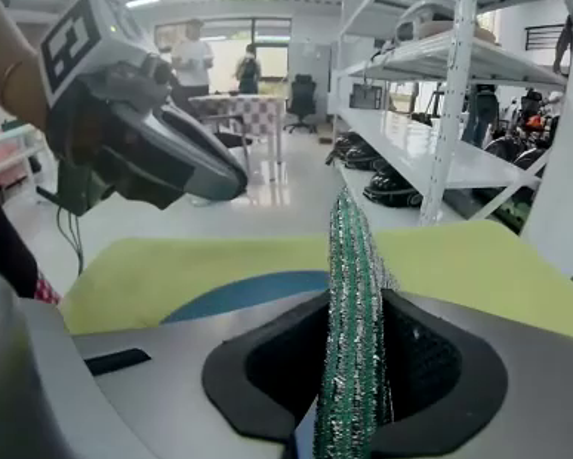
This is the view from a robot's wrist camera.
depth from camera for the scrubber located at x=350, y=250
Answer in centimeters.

10 cm

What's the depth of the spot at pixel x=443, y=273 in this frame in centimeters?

22 cm

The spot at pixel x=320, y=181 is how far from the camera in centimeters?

213 cm

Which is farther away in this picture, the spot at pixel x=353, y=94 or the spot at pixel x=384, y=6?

The spot at pixel x=353, y=94

